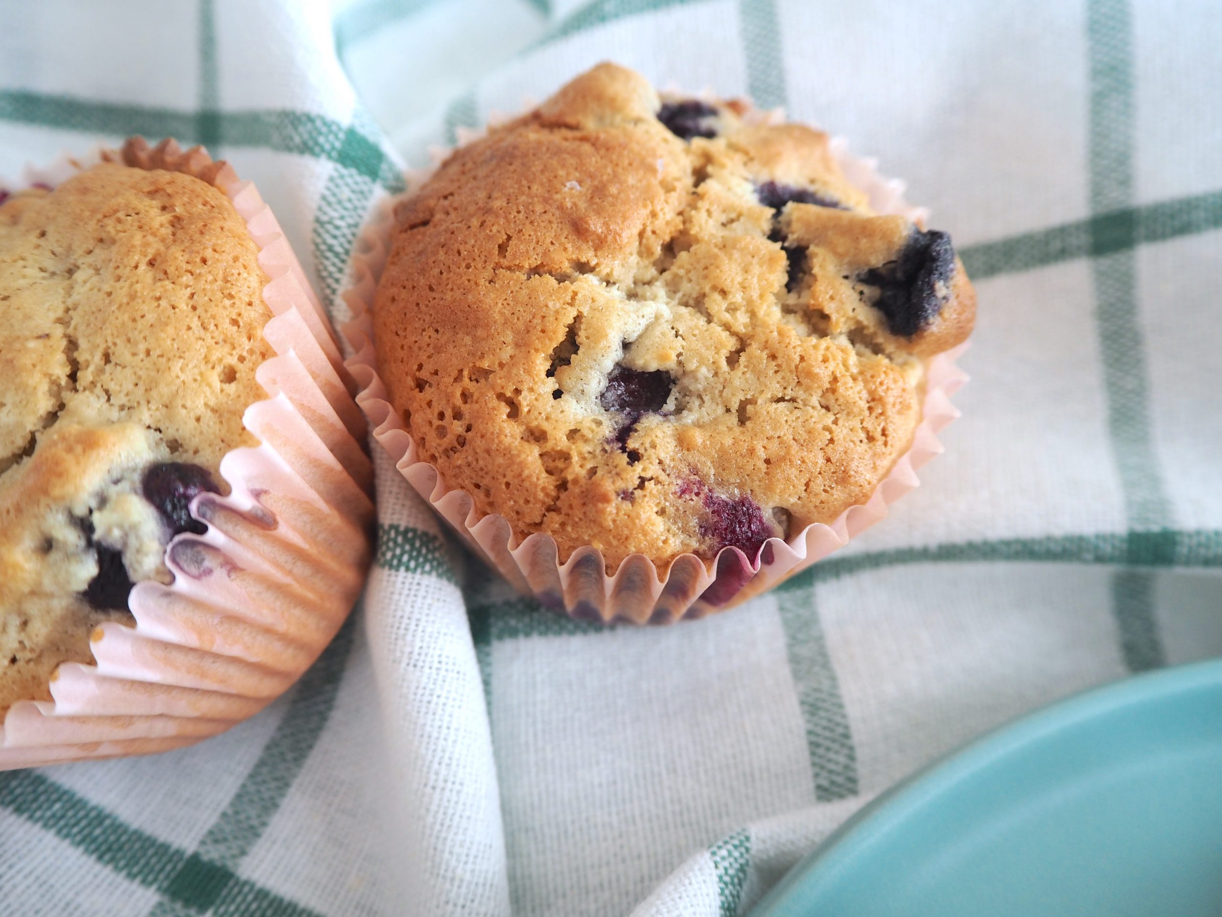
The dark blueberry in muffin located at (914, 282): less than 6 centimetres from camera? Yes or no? no
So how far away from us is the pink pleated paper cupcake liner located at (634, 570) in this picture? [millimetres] 114 millimetres
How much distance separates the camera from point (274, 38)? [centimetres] 14.2 centimetres
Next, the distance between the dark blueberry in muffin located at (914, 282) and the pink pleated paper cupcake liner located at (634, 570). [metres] 0.045 metres
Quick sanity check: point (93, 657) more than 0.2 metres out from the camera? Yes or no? no
